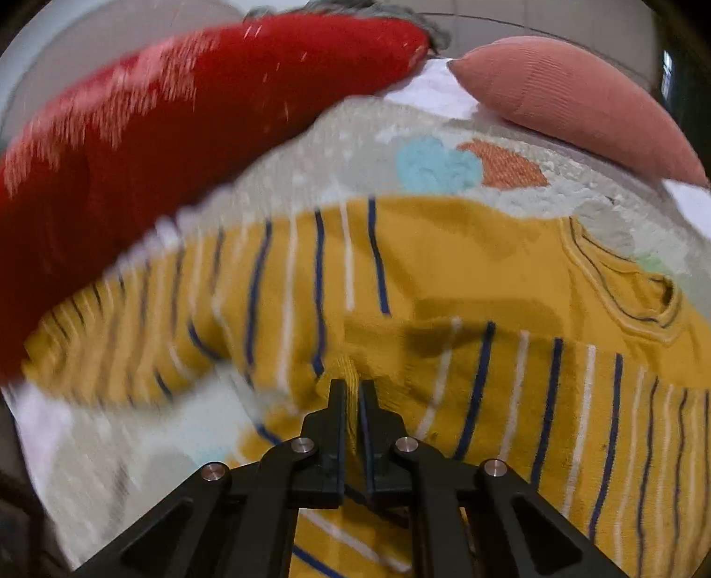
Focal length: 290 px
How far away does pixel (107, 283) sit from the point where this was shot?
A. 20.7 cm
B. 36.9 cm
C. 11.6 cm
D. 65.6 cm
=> A
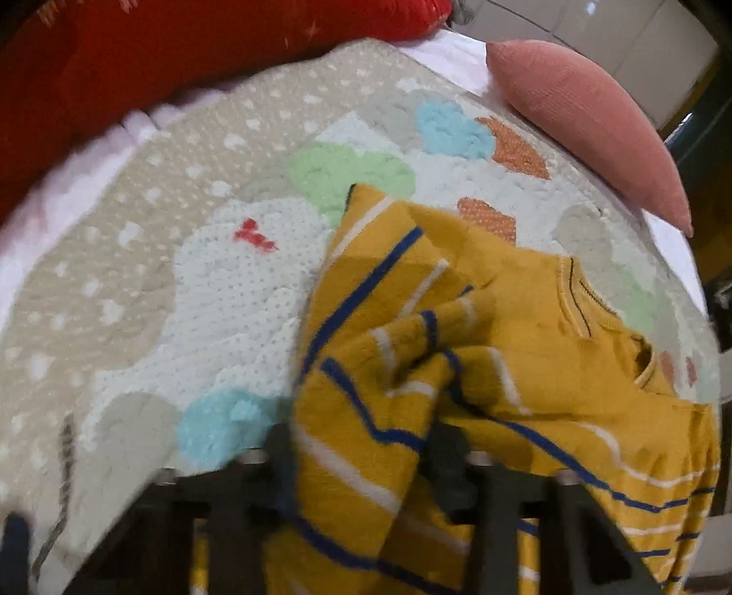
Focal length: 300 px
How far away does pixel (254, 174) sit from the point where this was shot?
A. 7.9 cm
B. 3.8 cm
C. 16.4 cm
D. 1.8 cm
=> C
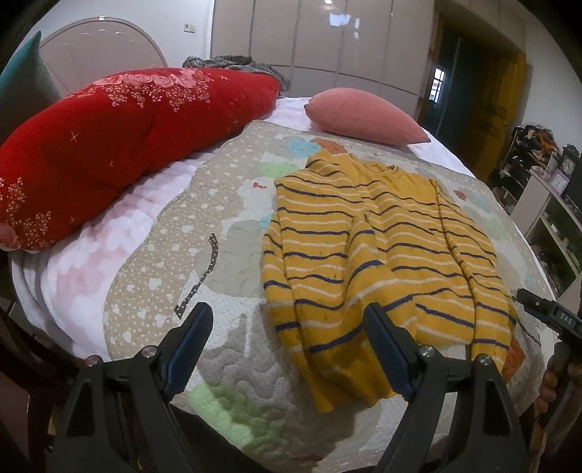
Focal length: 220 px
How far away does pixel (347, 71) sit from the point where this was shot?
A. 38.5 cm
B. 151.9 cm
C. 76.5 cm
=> B
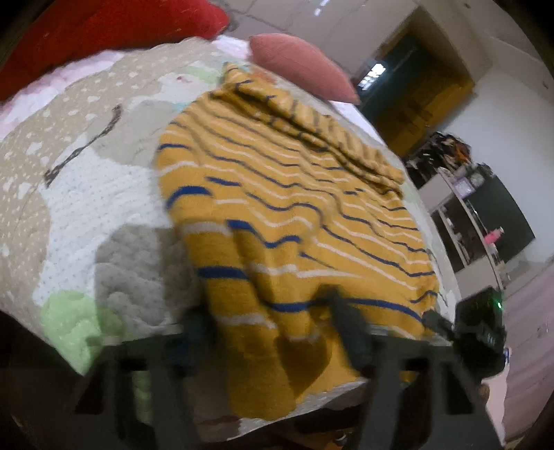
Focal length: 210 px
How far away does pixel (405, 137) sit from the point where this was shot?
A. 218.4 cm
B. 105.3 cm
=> A
